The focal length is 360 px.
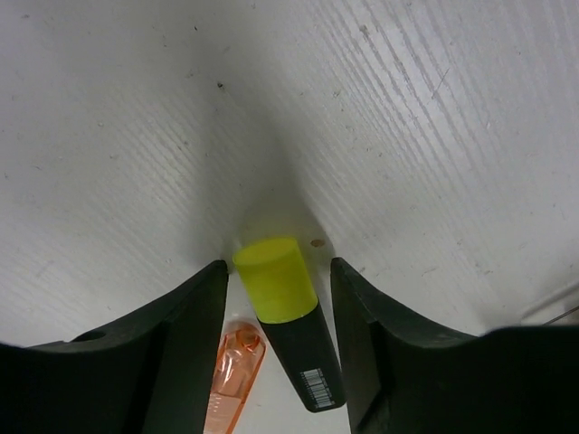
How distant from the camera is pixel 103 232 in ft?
0.455

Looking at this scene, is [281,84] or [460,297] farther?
[460,297]

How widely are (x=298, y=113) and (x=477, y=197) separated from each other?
7.8cm

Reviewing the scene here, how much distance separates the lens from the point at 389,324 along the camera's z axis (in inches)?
3.11

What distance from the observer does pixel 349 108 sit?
0.395 feet

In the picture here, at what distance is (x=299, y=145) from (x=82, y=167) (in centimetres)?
7.7

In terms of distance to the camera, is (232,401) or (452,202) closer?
(452,202)

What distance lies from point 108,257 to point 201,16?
98 mm

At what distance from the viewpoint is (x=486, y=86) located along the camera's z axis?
119 mm

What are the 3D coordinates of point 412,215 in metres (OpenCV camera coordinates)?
(0.048, -0.002, 0.142)

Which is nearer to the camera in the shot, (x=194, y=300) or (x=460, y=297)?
(x=194, y=300)

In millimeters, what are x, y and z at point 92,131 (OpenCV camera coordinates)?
(-67, -30, 119)

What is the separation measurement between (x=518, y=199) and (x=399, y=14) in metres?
0.086

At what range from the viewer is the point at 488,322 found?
0.175 meters

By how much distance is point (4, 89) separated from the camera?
11.2 cm

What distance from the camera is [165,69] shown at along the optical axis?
0.364ft

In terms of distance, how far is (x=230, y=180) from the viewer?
0.429 feet

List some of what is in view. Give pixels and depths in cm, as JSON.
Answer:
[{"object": "yellow cap", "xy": [289, 316], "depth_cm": 13.8}]
